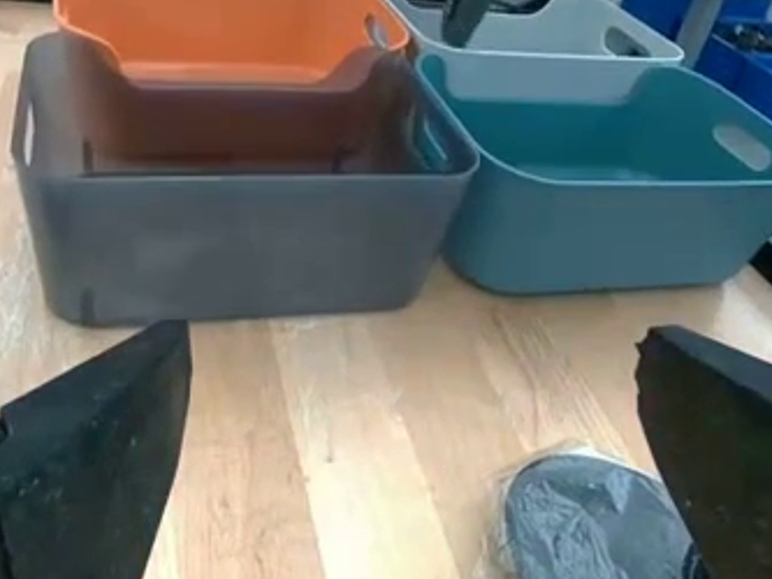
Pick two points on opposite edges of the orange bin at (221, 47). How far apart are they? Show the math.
True size ≈ 16.5 cm
Edge pixels: (66, 53), (374, 64)
Size in the image = √((374 − 66)² + (64 − 53)²) = 308 px
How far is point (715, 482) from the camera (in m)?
0.086
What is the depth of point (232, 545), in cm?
25.2
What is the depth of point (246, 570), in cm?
24.6
